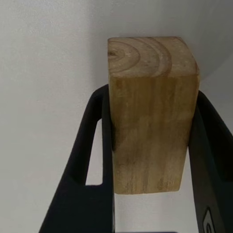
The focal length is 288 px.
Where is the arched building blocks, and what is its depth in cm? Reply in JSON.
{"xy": [151, 117], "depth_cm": 9.6}
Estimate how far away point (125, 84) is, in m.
0.09
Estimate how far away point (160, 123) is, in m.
0.10
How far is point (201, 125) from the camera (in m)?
0.09
